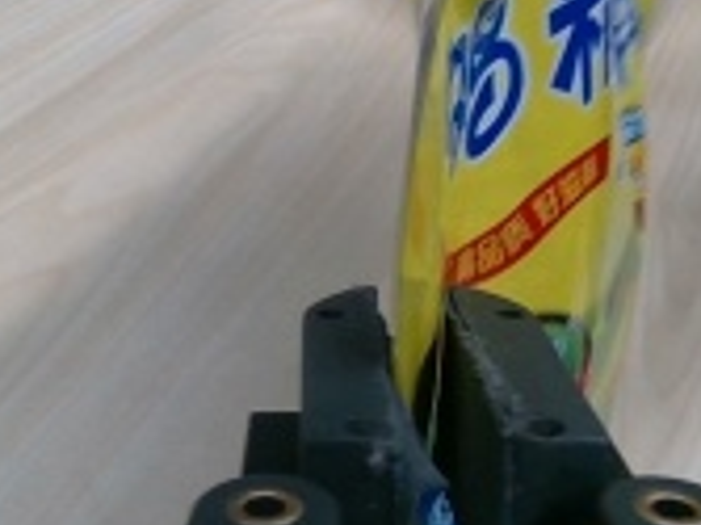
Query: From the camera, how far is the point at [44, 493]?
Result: Depth: 20.8 cm.
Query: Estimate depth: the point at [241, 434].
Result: Looks like 23.0 cm.
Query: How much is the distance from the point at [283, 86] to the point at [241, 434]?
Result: Approximately 16.2 cm.
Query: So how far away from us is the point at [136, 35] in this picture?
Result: It's 35.7 cm away.
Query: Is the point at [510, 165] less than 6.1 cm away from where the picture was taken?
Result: No
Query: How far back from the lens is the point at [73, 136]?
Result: It's 30.4 cm away.
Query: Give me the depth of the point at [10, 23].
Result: 34.7 cm, roughly.
